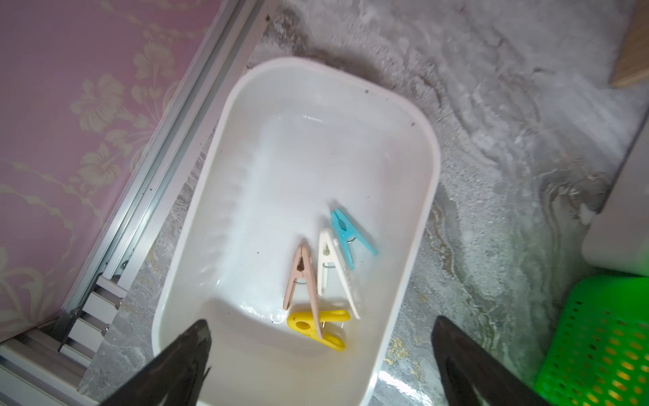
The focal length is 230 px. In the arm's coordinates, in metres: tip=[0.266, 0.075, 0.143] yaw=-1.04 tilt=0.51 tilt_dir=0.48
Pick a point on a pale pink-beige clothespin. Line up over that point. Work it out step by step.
Pale pink-beige clothespin: at (303, 265)
Spot straight below the gripper: (318, 260)
Error right in the picture ≈ -0.015 m
Error up in the picture ≈ -0.005 m
Picture right, in the arm's axes = (cos(yaw), sin(yaw)) = (cos(-1.04), sin(-1.04)) = (0.506, -0.862)
Picture up, in the arm's axes = (-sin(yaw), cos(yaw)) = (0.862, 0.506)
Move = error right × picture right + error up × picture up = -0.015 × (0.506, -0.862) + (-0.005) × (0.862, 0.506) = (-0.012, 0.010) m
New position = tip + move = (0.266, 0.075) + (-0.012, 0.010) = (0.254, 0.085) m
Length of the move = √((-0.012)² + 0.010²) = 0.016 m
Already lined up (within 0.02 m)? 0.016 < 0.02, so yes
